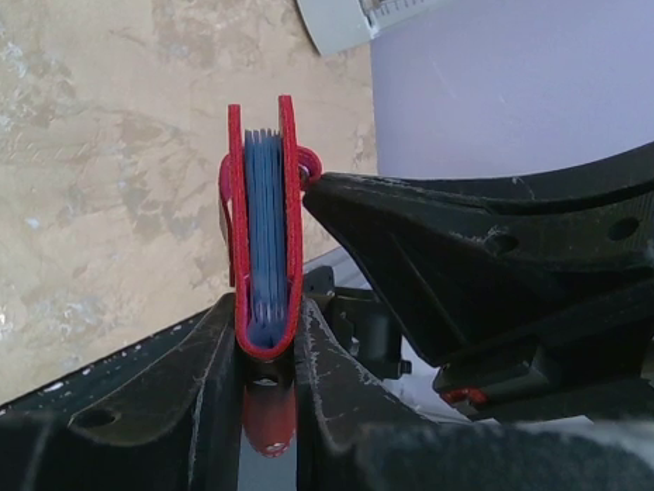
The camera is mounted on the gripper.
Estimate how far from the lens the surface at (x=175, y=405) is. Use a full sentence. The estimated depth of the surface at (x=175, y=405) from the camera is 7.6 centimetres.
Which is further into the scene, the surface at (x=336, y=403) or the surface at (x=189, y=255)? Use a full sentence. Between the surface at (x=336, y=403) and the surface at (x=189, y=255), the object deeper in the scene is the surface at (x=189, y=255).
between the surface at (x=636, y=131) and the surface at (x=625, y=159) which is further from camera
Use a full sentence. Comparing how far the surface at (x=636, y=131) and the surface at (x=625, y=159) are from the camera, the farther is the surface at (x=636, y=131).
